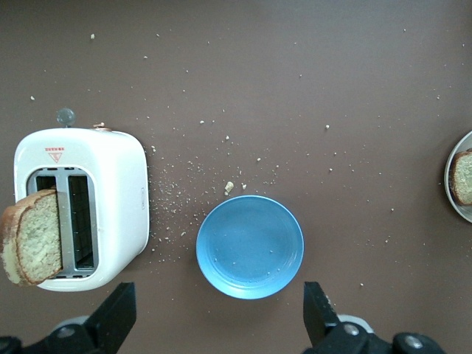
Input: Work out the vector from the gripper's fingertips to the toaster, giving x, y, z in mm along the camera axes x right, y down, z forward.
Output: (-172, -80, 201)
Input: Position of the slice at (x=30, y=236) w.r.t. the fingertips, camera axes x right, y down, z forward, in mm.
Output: (-232, 3, 166)
